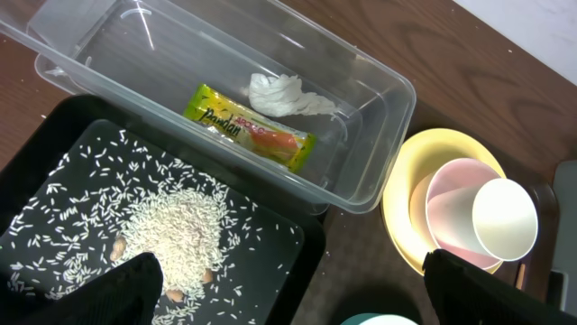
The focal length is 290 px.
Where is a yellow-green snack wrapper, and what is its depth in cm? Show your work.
Pixel: (273, 140)
Opposite edges: (193, 97), (307, 156)
Apparent size = √((307 − 193)² + (156 − 97)²) = 128 px
Actual size ≈ 13.2 cm
Depth = focal length × actual size / apparent size = 290 × 13.2 / 128 = 29.9 cm
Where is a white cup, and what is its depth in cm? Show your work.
Pixel: (483, 215)
Opposite edges: (474, 187), (493, 256)
Apparent size = √((493 − 474)² + (256 − 187)²) = 72 px
Actual size ≈ 6.4 cm
Depth = focal length × actual size / apparent size = 290 × 6.4 / 72 = 25.8 cm
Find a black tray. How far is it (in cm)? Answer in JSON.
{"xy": [73, 117], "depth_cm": 27.2}
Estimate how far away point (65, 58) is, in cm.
19.7
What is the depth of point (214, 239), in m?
0.293
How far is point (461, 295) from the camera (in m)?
0.077
